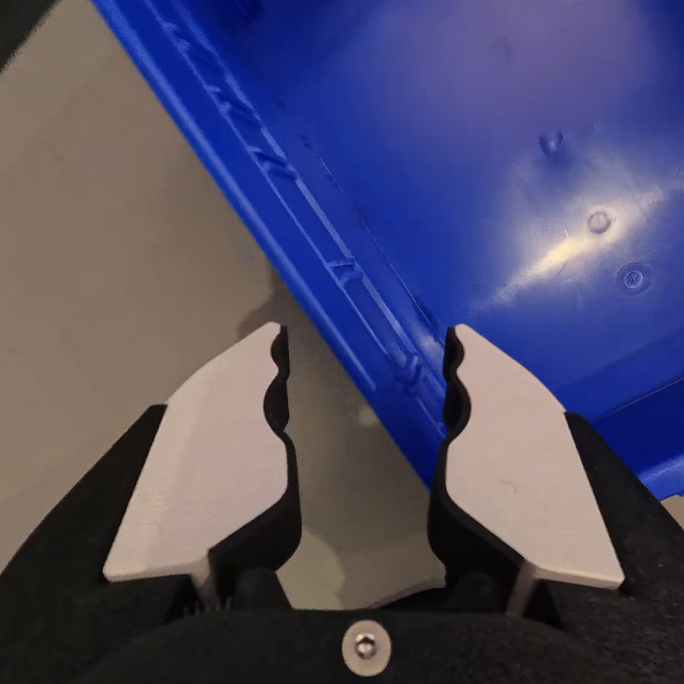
Prompt: need distance pixel [451, 439] to pixel [513, 211]
In mm, please. Number only.
Response: 153

Prompt: Next, the distance between pixel [154, 677] and pixel [495, 53]. In mm, please. Number only.
Response: 235

Prompt: Give the depth of pixel [513, 211] relative to the camera. In mm, please. Number only.
Response: 197

Prompt: camera-to-pixel [381, 524] minus camera-to-pixel [451, 439]? In mm, please. Number only.
Response: 167

Prompt: How far into the scene is pixel [324, 299], counting from the camera? In mm, please. Number only.
Response: 135

Prompt: What distance is pixel [435, 182] from the camera at? In mm, please. Number only.
Response: 204

Prompt: What distance separates pixel [154, 677] from the camera? In mm, please. Number only.
Response: 47

